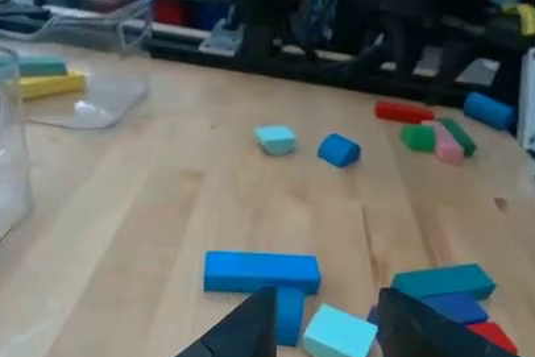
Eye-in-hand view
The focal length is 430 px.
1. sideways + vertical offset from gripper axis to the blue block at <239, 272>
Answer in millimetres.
42 to the left; 57 down
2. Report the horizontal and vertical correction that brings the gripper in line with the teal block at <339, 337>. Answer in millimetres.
18 to the right; 77 down
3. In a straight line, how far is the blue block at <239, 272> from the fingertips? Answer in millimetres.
168
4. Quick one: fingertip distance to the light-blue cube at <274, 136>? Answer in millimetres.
341
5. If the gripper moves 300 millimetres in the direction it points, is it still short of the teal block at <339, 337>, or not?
No.
